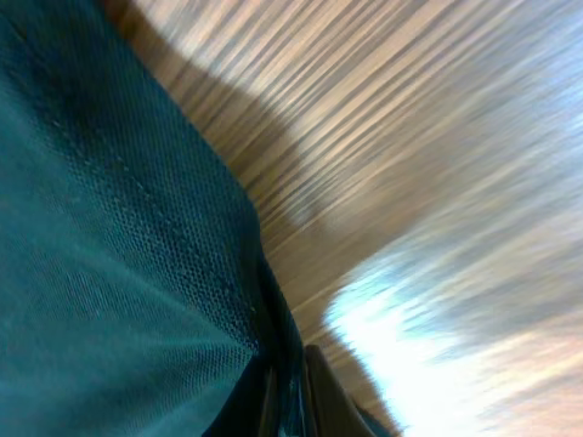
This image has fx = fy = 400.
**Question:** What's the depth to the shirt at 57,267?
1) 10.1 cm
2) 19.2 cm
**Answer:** 1)

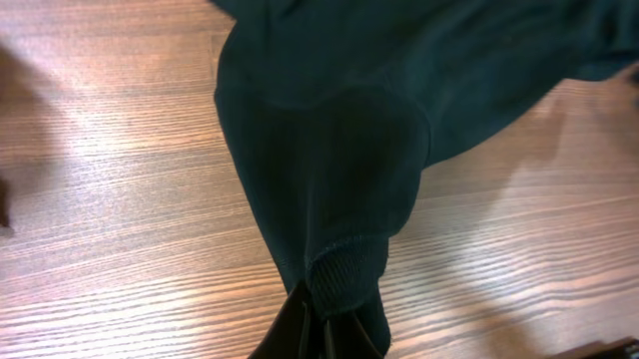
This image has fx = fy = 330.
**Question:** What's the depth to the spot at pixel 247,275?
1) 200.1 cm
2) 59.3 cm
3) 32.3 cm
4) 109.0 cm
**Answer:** 3)

